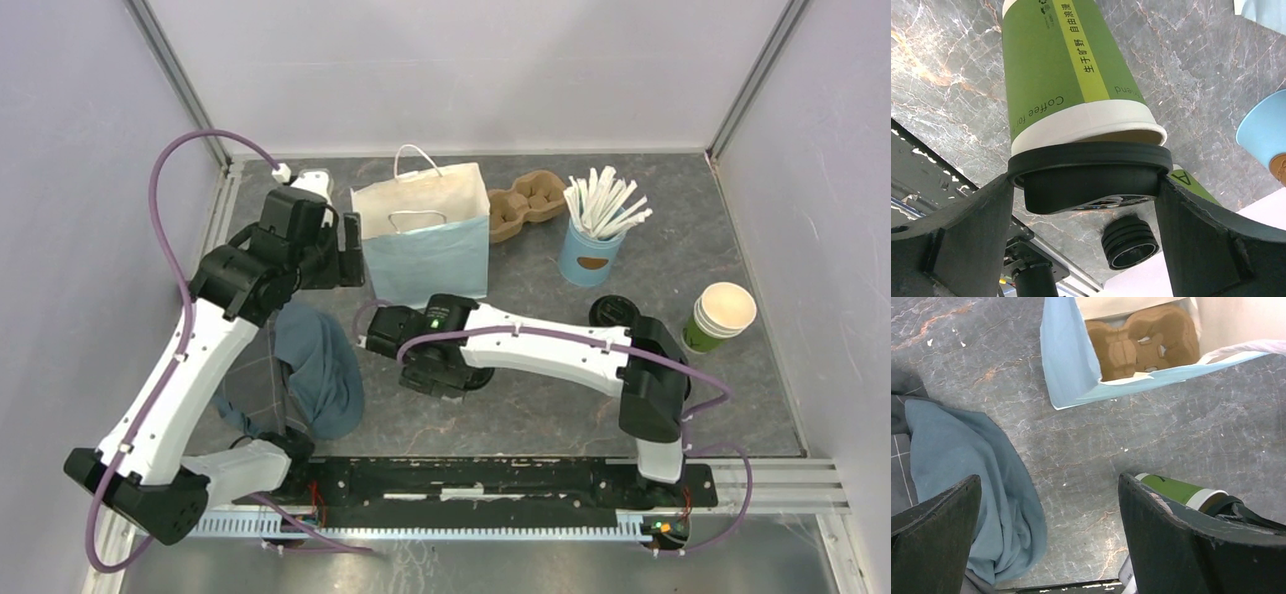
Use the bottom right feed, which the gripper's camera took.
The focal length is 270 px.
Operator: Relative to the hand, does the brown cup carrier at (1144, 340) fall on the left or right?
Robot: Right!
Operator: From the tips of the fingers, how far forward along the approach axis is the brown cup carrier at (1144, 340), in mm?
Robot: Roughly 303 mm ahead of the tips.
